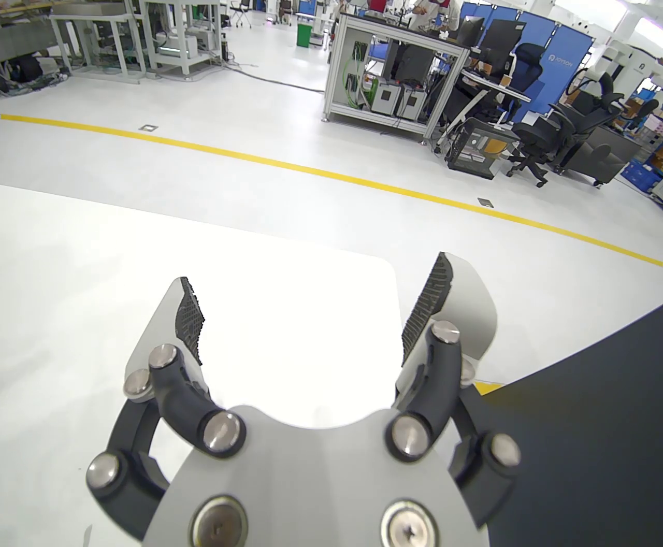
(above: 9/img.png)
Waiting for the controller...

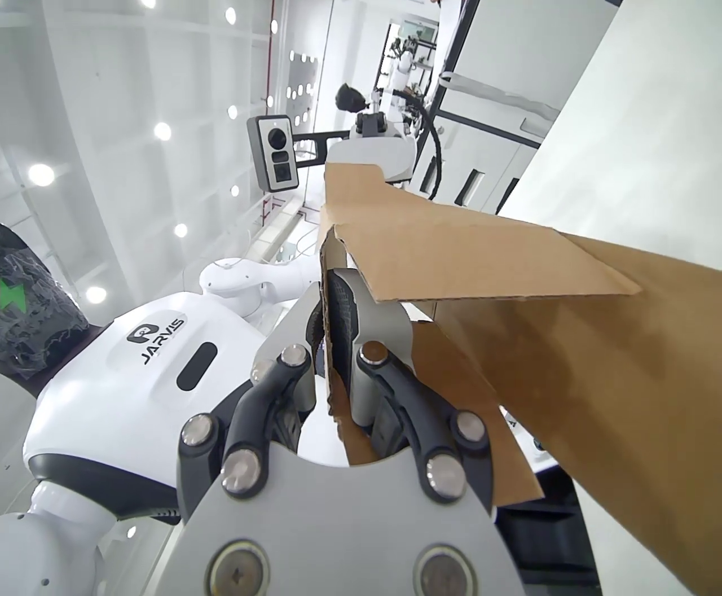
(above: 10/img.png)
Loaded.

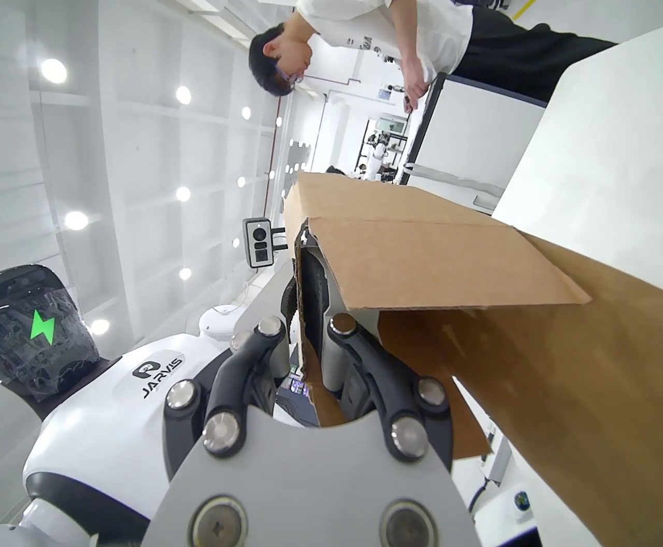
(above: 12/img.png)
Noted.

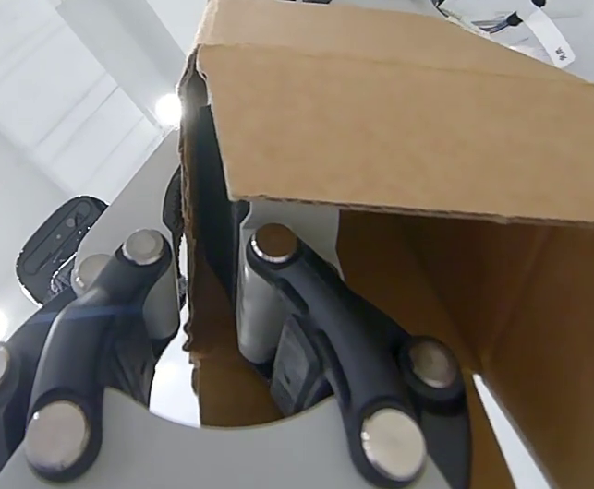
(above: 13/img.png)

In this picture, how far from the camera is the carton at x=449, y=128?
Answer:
4 inches.
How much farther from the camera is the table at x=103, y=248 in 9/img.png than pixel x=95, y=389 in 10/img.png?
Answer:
4 inches.
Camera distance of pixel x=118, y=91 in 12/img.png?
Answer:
130 inches.
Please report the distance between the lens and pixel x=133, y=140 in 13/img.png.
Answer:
158 inches.
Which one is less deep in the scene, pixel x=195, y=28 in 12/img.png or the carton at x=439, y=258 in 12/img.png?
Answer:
The carton at x=439, y=258 in 12/img.png.
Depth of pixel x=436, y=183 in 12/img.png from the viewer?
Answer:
32 inches.
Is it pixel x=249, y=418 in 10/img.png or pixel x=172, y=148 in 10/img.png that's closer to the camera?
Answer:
Pixel x=249, y=418 in 10/img.png.
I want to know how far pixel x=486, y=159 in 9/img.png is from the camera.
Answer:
91 inches.
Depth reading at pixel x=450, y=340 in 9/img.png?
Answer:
3 inches.
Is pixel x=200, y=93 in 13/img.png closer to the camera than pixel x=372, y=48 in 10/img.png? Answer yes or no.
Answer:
Yes.
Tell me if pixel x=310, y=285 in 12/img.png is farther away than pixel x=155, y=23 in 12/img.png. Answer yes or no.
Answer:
No.
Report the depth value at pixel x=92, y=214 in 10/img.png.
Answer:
134 inches.
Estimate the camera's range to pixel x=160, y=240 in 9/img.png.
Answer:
16 inches.
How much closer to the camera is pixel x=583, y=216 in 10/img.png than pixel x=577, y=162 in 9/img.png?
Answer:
90 inches.
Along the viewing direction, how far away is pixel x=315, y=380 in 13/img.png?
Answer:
3 inches.
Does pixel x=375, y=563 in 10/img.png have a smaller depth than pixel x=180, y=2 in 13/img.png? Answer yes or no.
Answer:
Yes.
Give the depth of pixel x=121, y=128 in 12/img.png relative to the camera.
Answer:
137 inches.
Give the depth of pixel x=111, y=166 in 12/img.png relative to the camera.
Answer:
136 inches.
